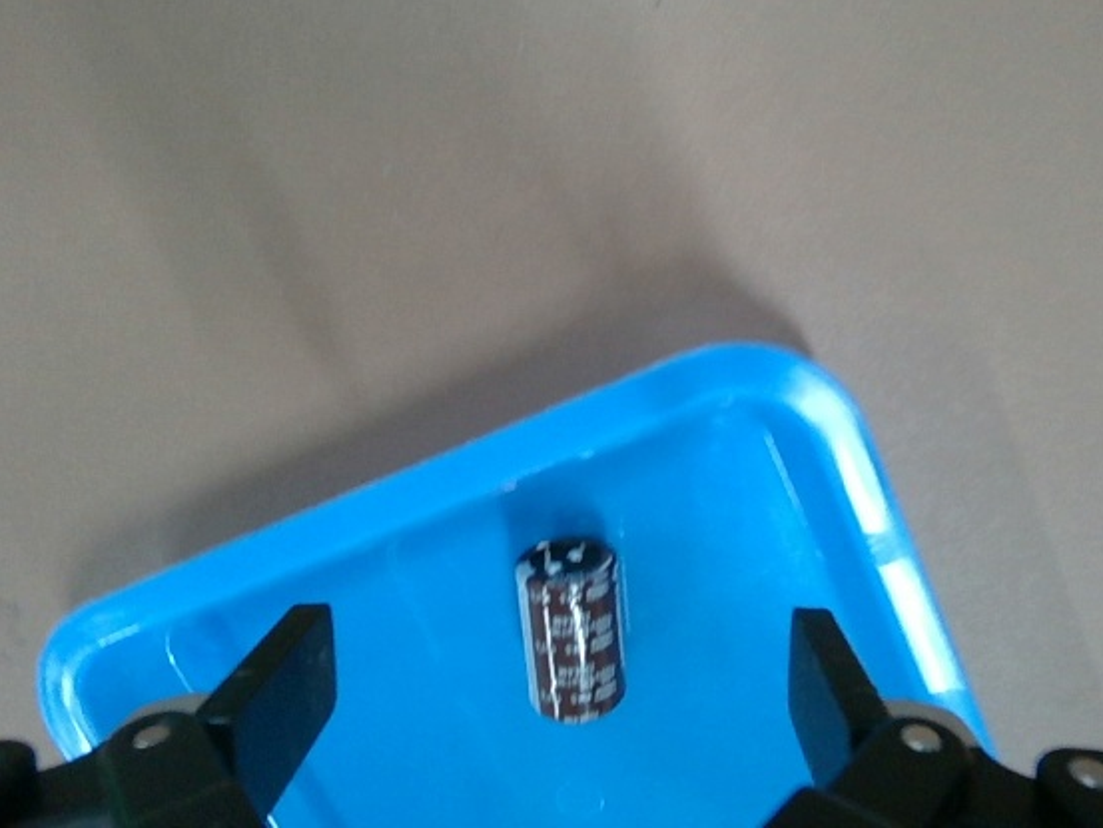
distance from the tray at (764, 471) to the capacitor at (575, 631) is roughly 7.3 centimeters
A grasp on the capacitor requires a jaw opening of about 2.9 centimeters.
In the real world, the longest dimension of the capacitor is about 5.3 centimeters.
